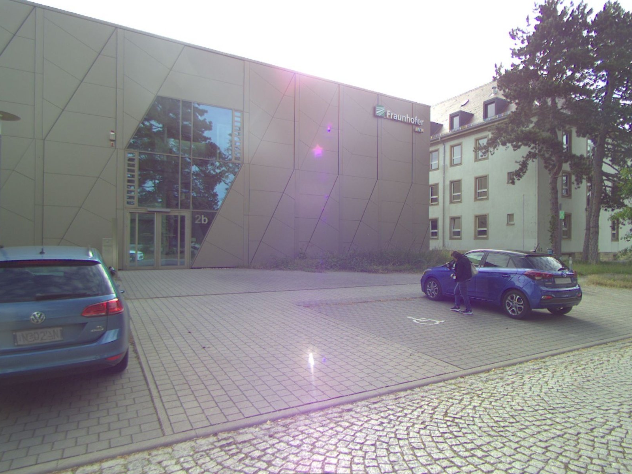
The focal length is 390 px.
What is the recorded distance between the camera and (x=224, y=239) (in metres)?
18.6

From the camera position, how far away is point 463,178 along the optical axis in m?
37.0

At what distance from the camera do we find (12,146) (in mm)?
14756

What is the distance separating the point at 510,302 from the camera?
336 inches

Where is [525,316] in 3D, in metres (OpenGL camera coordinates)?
(4.60, -1.67, -8.44)

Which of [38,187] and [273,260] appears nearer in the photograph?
[38,187]

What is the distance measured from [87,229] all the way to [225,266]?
18.7ft

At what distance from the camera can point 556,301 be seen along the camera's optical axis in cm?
835

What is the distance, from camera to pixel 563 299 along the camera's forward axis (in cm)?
836

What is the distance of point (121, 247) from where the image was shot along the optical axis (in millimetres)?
16504

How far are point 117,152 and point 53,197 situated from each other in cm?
292

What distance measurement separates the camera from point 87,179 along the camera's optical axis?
15.9 meters

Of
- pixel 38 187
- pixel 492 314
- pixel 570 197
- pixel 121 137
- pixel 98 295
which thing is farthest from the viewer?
pixel 570 197

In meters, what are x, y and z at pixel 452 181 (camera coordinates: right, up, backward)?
(14.06, 5.44, -39.69)

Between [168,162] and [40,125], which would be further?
[168,162]

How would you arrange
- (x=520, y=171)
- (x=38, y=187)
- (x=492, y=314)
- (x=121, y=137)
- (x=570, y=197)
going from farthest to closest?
(x=570, y=197), (x=520, y=171), (x=121, y=137), (x=38, y=187), (x=492, y=314)

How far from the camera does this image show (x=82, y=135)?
15.8m

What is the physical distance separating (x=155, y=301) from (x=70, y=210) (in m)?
9.28

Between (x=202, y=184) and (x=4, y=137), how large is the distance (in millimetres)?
26016

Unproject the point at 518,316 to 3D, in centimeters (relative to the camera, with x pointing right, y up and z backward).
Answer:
(446, -169, -846)

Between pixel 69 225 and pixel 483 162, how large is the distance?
106 feet

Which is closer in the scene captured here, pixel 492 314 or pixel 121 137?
pixel 492 314

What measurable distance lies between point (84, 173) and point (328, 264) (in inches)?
435
